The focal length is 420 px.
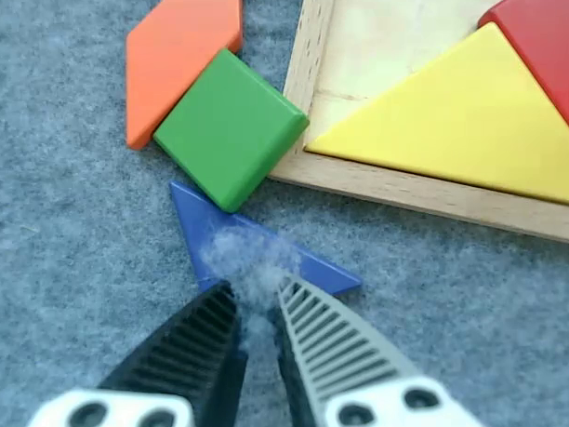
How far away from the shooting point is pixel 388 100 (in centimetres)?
12.4

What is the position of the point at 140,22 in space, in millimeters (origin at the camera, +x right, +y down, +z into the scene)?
(-44, -58, 128)

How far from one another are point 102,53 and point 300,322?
106 mm

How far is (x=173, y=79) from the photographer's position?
126 mm

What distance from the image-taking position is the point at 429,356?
12.7 centimetres

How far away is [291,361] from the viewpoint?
9.0cm

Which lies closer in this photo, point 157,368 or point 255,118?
point 157,368

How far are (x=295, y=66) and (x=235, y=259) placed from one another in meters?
0.060

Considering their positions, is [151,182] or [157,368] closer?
[157,368]

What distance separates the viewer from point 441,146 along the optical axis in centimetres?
12.2

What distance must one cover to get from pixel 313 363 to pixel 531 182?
8.4cm

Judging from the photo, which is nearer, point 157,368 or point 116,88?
point 157,368

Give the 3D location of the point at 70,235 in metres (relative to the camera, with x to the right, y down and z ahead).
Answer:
(-0.067, 0.007, 0.133)

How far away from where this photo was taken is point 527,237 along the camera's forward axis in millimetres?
128

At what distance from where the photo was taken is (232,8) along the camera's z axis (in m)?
0.126

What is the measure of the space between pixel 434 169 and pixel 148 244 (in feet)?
0.294

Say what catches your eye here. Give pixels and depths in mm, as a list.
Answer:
- green square (230, 128): 120 mm
- blue triangle (260, 257): 118 mm
- orange parallelogram (180, 52): 126 mm

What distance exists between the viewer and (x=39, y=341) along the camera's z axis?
0.429 ft
